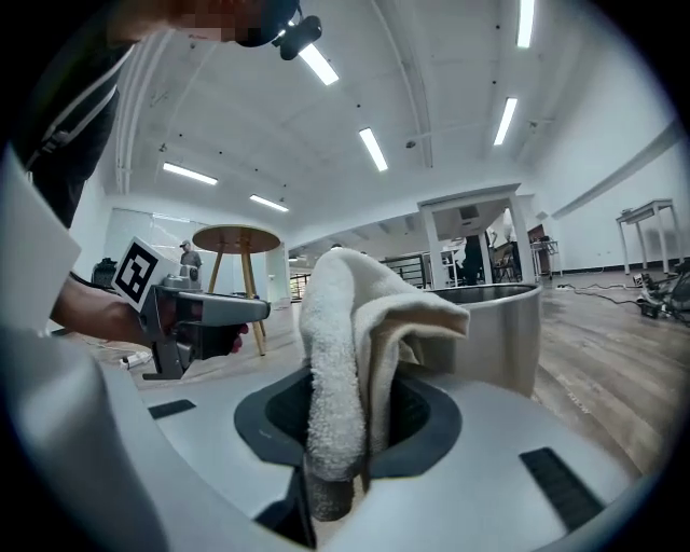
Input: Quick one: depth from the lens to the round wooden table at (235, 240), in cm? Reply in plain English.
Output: The round wooden table at (235, 240) sits 91.6 cm from the camera.
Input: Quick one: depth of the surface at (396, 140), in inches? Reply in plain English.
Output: The surface at (396, 140) lies at roughly 120.0 in from the camera.
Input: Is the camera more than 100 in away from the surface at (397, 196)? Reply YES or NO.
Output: YES
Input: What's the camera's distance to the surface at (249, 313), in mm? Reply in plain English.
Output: In this image, the depth of the surface at (249, 313) is roughly 163 mm.
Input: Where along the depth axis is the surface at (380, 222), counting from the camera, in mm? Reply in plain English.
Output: Seen from the camera, the surface at (380, 222) lies at a depth of 4583 mm.
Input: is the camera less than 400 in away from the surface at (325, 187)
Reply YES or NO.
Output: YES
